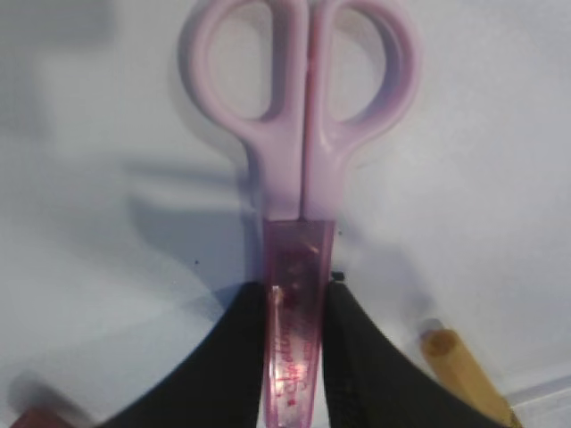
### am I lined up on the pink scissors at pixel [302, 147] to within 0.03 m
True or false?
False

